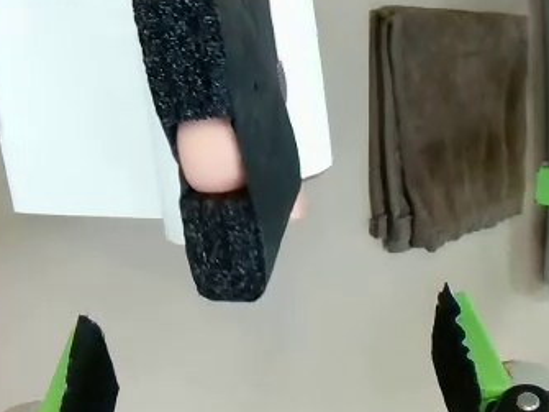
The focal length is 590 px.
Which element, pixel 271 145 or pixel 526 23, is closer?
pixel 271 145

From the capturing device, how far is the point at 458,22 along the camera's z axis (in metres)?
0.394

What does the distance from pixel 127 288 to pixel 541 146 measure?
39.4cm

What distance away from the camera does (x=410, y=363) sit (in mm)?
457

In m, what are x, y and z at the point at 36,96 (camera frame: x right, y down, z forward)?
(-0.099, -0.045, 0.231)

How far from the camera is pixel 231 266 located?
14.9 centimetres

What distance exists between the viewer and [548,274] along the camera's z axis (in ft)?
1.799

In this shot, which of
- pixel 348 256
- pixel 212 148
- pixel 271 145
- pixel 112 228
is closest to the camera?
pixel 212 148

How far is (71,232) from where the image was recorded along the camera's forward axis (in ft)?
0.911

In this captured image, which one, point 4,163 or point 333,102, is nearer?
point 4,163

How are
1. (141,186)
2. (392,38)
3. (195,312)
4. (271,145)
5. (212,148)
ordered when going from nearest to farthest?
(212,148) < (271,145) < (141,186) < (195,312) < (392,38)

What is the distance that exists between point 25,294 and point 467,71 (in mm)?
330

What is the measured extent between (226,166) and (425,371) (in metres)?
0.387

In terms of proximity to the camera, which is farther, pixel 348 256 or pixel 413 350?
pixel 413 350

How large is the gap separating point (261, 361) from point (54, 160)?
193mm

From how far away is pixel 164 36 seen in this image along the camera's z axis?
130 millimetres

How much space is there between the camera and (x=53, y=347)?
28.5 cm

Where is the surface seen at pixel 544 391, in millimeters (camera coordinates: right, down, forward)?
(49, 34, 96)

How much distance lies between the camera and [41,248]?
271 millimetres

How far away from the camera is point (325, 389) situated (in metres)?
0.406

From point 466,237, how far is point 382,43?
18.5cm

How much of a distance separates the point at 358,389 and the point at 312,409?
4.3cm

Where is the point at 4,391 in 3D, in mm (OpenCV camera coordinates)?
(-138, 97, 274)
